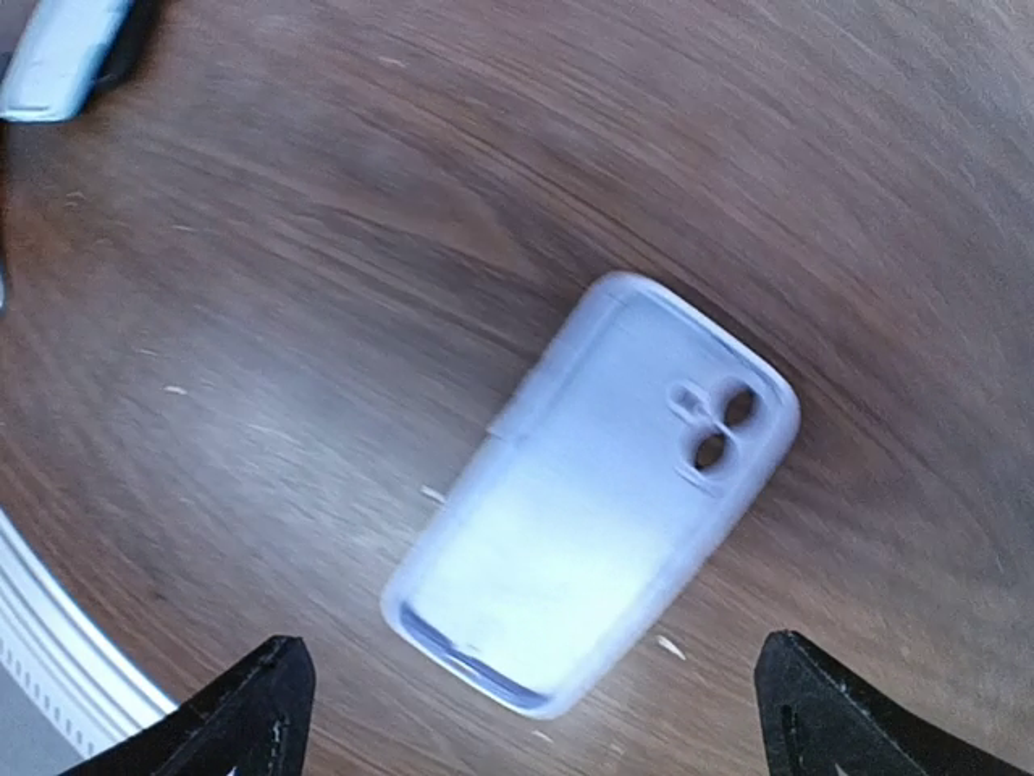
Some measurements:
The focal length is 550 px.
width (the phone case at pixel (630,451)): 8.7 cm.
